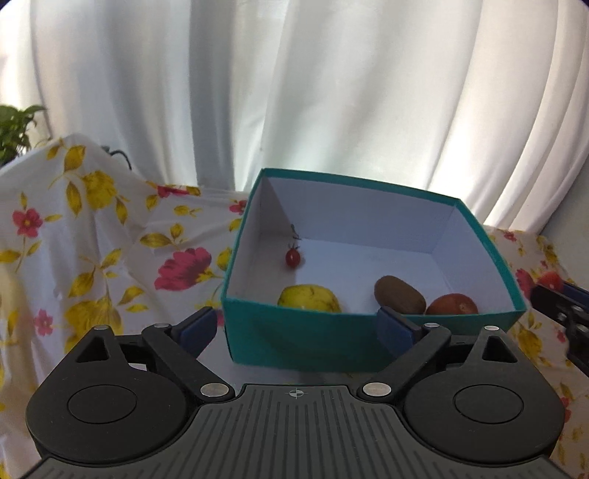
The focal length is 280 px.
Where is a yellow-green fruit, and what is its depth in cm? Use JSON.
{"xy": [303, 296], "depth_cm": 25.4}
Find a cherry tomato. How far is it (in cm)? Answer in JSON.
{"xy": [293, 257], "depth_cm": 35.8}
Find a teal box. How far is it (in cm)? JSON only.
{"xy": [360, 231], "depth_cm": 39.2}
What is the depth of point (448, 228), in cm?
36.8
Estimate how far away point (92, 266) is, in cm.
26.9
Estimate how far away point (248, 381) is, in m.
0.239
